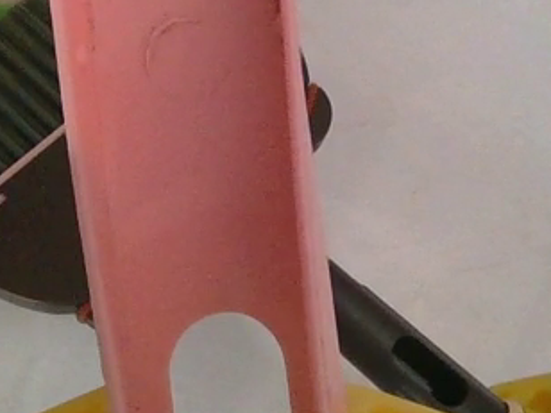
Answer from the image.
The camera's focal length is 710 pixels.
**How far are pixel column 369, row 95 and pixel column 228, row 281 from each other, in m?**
Around 0.273 m, point to point.

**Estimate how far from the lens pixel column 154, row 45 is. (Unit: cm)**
That's 7.9 cm.

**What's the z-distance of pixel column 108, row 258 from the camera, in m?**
Pixel column 108, row 258 sits about 0.077 m away.

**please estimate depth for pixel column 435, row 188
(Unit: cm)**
Close to 35.3 cm.

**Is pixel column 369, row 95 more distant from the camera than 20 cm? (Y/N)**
Y

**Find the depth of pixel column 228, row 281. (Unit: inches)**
Approximately 3.1 in.

